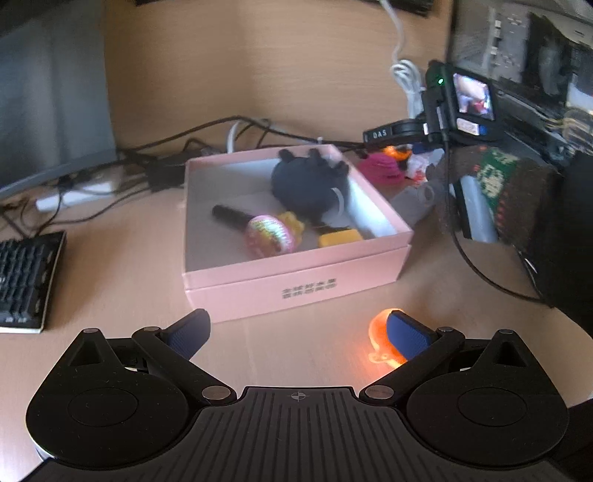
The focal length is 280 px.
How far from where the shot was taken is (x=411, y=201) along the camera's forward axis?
0.359 meters

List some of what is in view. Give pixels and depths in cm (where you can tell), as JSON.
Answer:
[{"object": "black handle", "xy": [232, 216], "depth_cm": 32.1}, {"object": "small orange toy", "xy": [378, 337]}, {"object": "black plush toy", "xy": [311, 182], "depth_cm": 31.1}, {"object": "pink box", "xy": [297, 237], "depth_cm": 26.6}, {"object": "bench", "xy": [130, 260], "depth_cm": 28.4}]

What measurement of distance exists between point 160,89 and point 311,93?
0.827 feet

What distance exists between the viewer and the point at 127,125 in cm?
37.3

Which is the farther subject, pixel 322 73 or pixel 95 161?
pixel 322 73

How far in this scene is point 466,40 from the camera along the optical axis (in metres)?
0.306

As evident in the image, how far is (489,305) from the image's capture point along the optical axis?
0.257 m

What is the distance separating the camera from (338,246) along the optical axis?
21.7 centimetres

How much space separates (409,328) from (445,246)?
0.870ft

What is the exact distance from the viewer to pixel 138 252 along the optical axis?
0.295 m

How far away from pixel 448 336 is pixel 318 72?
45.1 cm

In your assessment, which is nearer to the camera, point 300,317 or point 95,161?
point 300,317

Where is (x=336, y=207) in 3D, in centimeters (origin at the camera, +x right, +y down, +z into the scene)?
(4.5, -4.4, 32.1)

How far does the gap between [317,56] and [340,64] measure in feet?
0.145

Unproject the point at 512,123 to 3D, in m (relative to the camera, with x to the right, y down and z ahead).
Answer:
(0.397, -0.225, 0.362)

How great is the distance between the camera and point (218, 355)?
213 mm

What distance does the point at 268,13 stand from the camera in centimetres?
31.4

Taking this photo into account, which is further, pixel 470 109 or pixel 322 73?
pixel 322 73
